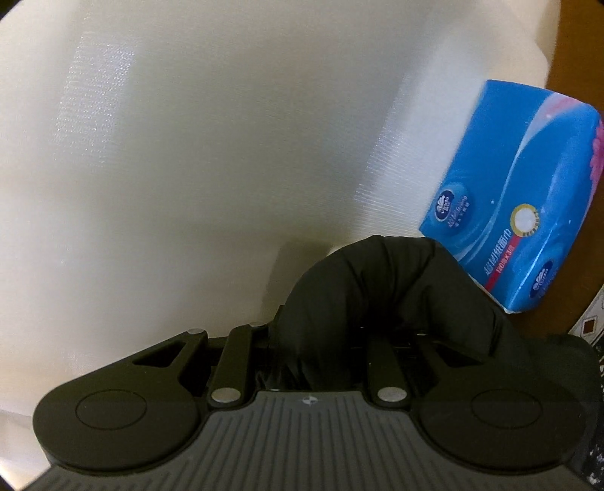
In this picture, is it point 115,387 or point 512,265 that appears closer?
point 115,387

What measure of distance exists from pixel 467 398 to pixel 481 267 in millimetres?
96

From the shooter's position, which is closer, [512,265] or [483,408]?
[483,408]

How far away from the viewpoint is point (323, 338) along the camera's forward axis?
80 millimetres

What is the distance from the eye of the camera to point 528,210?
0.332ft

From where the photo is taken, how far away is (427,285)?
0.088 m

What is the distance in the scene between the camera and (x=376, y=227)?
15.5 centimetres

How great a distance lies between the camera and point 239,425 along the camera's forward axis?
0.048m

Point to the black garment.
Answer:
(362, 295)

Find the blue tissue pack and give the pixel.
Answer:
[521,212]

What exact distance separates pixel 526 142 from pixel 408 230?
9.1cm

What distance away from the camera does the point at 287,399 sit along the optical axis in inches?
2.25

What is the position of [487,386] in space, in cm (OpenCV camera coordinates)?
(4.5, 3.4, 5.2)

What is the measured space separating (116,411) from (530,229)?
0.542 ft

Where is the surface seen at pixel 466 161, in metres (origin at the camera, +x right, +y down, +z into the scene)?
(0.094, -0.052, 0.137)

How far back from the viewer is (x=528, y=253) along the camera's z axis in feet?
0.332

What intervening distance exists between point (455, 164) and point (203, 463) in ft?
0.581

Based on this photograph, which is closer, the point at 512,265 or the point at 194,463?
the point at 194,463

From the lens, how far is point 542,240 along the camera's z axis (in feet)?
0.309
